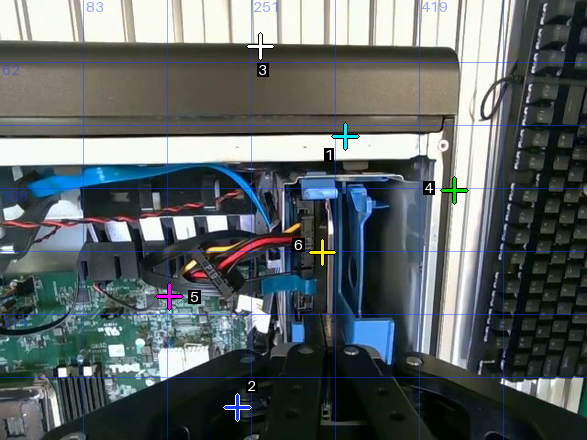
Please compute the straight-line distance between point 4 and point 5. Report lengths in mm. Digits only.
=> 284
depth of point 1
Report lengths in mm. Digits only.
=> 155
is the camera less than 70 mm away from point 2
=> No.
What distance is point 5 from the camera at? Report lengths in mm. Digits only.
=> 320
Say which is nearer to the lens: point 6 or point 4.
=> point 6
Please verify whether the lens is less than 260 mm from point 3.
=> Yes.
